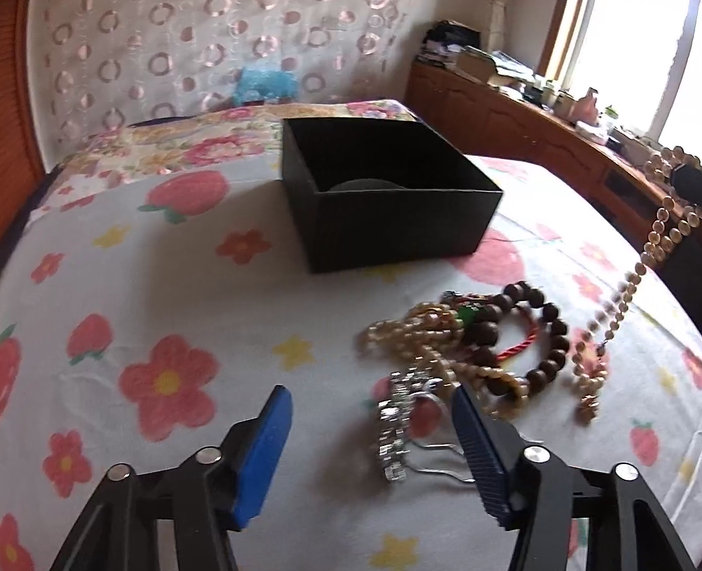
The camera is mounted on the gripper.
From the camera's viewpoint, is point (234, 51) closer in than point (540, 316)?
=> no
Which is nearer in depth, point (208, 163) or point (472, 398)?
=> Looks like point (472, 398).
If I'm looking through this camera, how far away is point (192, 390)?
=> Point (192, 390) sits about 137 mm away.
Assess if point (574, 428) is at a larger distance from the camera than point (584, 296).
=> no
